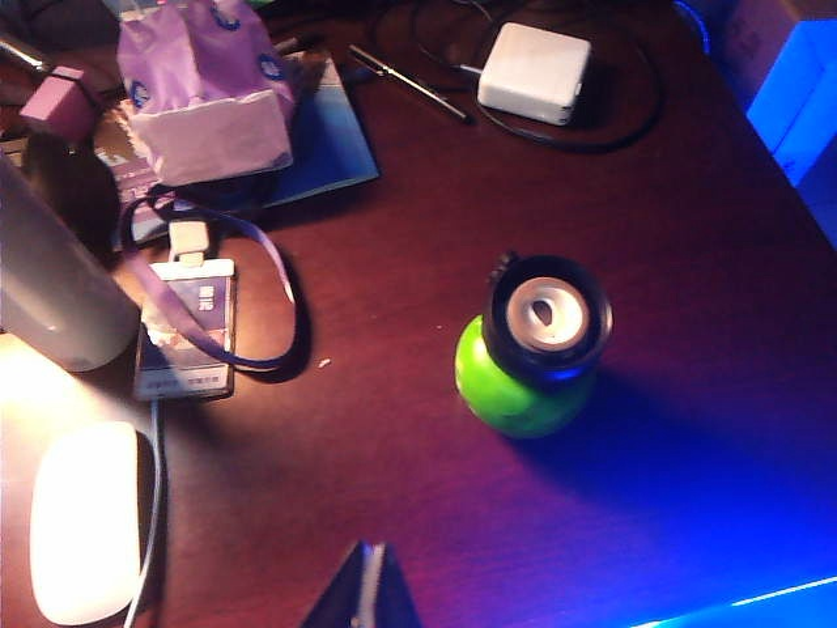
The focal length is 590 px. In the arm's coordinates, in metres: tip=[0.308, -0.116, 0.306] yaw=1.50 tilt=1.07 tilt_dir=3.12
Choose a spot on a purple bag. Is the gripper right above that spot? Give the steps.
Purple bag: pixel (204, 77)
Spot straight below the gripper: below the image
Offset right in the image: about -0.157 m
Offset up in the image: about 0.326 m
Image right, in the arm's axes = (cos(yaw), sin(yaw)) = (cos(1.50), sin(1.50)) = (0.071, 0.997)
Image up, in the arm's axes = (-sin(yaw), cos(yaw)) = (-0.997, 0.071)
Move = offset right * image right + offset up * image up = -0.157 * (0.071, 0.997) + 0.326 * (-0.997, 0.071) = (-0.336, -0.133) m
New position = tip + move = (0.308, -0.116) + (-0.336, -0.133) = (-0.028, -0.249) m
Length of the move = sqrt((-0.336)^2 + (-0.133)^2) = 0.361 m
Lined up (within 0.02 m)? 0.361 >= 0.02, so no
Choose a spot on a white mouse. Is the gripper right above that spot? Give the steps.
White mouse: pixel (85, 500)
Spot straight below the gripper: below the image
Offset right in the image: about -0.211 m
Offset up in the image: about 0.072 m
Image right, in the arm's axes = (cos(yaw), sin(yaw)) = (cos(1.50), sin(1.50)) = (0.071, 0.997)
Image up, in the arm's axes = (-sin(yaw), cos(yaw)) = (-0.997, 0.071)
Move = offset right * image right + offset up * image up = -0.211 * (0.071, 0.997) + 0.072 * (-0.997, 0.071) = (-0.087, -0.205) m
New position = tip + move = (0.308, -0.116) + (-0.087, -0.205) = (0.221, -0.321) m
Length of the move = sqrt((-0.087)^2 + (-0.205)^2) = 0.223 m
Lined up (within 0.02 m)? 0.223 >= 0.02, so no
